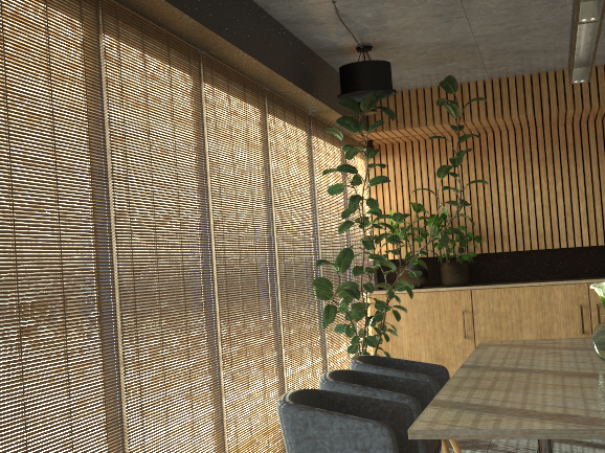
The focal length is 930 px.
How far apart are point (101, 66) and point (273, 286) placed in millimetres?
3059

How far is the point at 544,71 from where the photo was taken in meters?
10.1

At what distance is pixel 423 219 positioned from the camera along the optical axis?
11.2 m

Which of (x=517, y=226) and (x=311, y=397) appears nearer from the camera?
(x=311, y=397)

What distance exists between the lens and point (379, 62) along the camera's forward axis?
8.05m

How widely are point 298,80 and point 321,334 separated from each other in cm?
255

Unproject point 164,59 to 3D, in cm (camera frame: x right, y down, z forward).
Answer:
(-82, -100, 551)

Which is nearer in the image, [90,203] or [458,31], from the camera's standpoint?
[90,203]

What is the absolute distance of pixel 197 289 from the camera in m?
5.71

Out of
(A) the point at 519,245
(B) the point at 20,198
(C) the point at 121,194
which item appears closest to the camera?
(B) the point at 20,198

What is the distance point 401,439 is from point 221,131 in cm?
250

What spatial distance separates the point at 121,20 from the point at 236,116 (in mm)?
1863

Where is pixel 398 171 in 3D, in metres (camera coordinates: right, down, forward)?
(1.16, -0.68, 11.57)

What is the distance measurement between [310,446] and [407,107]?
252 inches

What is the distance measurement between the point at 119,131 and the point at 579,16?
2701mm

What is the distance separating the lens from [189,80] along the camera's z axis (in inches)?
231

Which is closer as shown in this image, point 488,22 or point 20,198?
point 20,198

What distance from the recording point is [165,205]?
5.34 metres

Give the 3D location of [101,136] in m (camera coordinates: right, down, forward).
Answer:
(-1.01, -0.45, 4.60)

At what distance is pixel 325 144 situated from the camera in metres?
9.46

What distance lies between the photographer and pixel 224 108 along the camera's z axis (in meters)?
6.49

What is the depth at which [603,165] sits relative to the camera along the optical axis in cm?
1098

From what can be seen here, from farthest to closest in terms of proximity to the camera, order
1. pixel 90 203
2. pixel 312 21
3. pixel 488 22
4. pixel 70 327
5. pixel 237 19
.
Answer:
pixel 488 22
pixel 312 21
pixel 237 19
pixel 90 203
pixel 70 327
